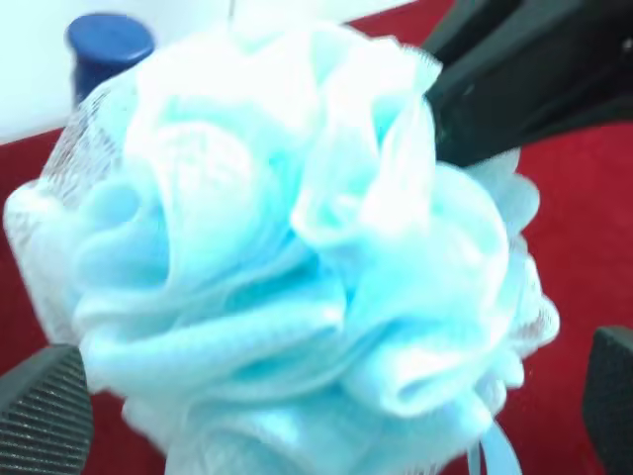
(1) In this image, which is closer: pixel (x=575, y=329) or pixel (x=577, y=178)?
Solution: Pixel (x=575, y=329)
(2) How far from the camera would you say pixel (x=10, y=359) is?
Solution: 15.5 in
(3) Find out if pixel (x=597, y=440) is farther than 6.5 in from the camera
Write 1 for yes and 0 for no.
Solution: 0
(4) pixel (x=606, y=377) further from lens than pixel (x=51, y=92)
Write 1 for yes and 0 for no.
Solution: 0
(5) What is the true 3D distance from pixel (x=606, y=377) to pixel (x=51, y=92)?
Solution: 21.5 in
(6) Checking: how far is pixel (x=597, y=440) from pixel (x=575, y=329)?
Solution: 17.3 in
